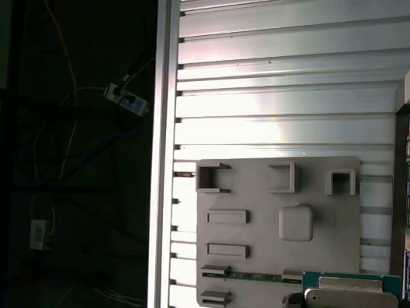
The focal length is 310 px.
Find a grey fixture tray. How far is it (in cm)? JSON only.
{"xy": [250, 188], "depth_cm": 41.1}
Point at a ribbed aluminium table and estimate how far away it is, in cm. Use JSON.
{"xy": [289, 93], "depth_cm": 40.7}
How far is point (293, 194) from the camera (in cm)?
39.7
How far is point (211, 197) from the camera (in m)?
0.426
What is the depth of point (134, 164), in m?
1.288
